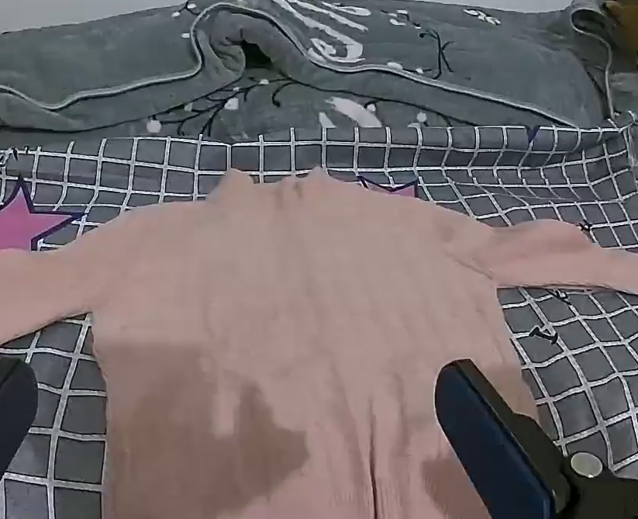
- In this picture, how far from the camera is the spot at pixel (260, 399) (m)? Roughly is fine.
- 0.33m
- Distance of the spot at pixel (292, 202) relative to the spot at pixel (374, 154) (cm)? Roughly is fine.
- 15cm
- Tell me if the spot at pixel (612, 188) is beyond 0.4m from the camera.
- Yep
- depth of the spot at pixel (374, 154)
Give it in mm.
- 616mm
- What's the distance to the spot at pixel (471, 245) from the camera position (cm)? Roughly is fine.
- 51cm
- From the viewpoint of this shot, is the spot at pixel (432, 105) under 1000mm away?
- Yep
